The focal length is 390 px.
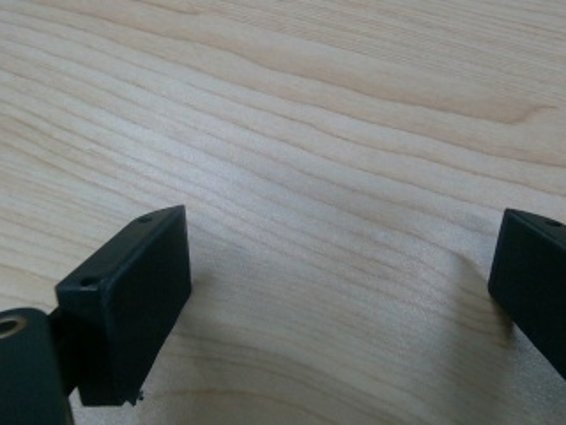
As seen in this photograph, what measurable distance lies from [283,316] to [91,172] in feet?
0.251

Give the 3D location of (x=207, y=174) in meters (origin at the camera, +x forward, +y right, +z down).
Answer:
(0.122, -0.023, -0.012)

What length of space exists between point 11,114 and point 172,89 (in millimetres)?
56

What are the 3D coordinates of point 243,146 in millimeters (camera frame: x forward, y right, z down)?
(127, -13, -22)

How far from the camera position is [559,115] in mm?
128

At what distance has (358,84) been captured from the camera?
0.137m

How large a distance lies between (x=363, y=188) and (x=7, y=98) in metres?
0.129

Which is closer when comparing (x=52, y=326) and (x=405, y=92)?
(x=52, y=326)

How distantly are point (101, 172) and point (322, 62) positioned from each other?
0.283 feet

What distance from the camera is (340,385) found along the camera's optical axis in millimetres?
93

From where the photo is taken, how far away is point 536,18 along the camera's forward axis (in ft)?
0.495

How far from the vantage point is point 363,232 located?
111 millimetres

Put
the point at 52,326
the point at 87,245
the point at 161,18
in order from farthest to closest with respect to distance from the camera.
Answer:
the point at 161,18 > the point at 87,245 > the point at 52,326

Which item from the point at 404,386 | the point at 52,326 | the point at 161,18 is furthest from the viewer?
the point at 161,18

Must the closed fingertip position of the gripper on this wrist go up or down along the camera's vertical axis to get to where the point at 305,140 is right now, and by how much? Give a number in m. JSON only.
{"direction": "up", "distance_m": 0.032}

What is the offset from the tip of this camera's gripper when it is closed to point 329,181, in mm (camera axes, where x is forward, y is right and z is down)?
(8, 0, -18)

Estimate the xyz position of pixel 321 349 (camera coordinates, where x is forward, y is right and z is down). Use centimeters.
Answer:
(9.7, 1.0, 3.5)

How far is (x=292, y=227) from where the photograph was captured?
0.370 feet

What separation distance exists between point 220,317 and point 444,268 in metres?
0.063

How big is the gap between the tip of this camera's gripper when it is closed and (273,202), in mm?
21

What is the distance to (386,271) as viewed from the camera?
106mm

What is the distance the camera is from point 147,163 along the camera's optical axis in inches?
4.92

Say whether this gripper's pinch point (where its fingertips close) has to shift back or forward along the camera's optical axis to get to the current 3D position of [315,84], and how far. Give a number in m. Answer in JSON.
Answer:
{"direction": "forward", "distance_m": 0.026}

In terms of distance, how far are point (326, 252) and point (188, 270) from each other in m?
0.038

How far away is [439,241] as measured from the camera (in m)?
0.109

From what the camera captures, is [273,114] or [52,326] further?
[273,114]

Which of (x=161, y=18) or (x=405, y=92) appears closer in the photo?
(x=405, y=92)
